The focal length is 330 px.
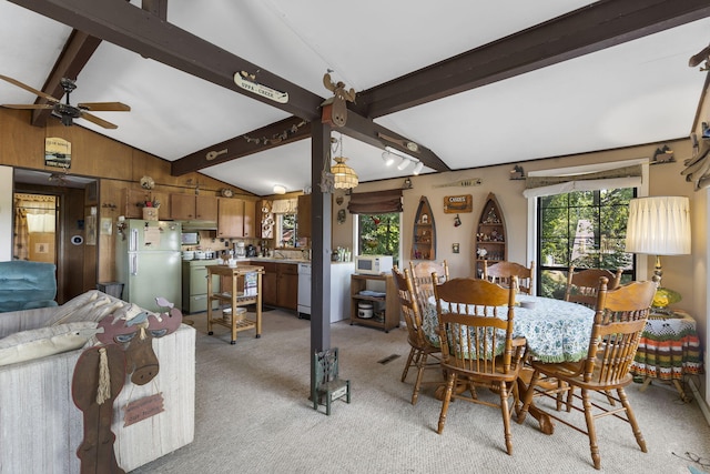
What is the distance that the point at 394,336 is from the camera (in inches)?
175

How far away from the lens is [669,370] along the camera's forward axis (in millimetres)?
2736

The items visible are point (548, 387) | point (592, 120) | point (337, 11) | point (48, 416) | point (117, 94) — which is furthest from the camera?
point (117, 94)

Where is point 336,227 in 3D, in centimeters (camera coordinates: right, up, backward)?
(-33, 18, -603)

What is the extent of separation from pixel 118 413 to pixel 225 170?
4964 millimetres

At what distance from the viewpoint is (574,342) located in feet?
7.16

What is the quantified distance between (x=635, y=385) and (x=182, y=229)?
666cm

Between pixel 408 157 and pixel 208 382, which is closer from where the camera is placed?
pixel 208 382

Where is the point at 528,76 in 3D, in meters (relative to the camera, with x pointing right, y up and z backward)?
(1.33, 1.24, -2.55)

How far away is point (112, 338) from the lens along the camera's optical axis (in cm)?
158

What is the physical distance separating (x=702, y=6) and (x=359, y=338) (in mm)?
4029

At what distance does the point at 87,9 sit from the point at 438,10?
6.02 ft

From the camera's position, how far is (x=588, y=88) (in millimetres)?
2625

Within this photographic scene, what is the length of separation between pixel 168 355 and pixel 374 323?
10.7 feet

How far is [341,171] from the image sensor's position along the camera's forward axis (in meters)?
3.28

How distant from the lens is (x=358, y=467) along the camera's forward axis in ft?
6.20

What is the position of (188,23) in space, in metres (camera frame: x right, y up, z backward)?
(-1.27, 1.62, -2.53)

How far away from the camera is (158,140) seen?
5035 millimetres

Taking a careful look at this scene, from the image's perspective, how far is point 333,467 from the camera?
6.20 feet

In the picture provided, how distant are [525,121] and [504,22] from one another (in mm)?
1378

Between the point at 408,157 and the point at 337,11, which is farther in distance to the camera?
the point at 408,157

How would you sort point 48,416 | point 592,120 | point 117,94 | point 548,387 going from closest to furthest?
1. point 48,416
2. point 548,387
3. point 592,120
4. point 117,94

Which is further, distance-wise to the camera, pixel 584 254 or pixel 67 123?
pixel 584 254
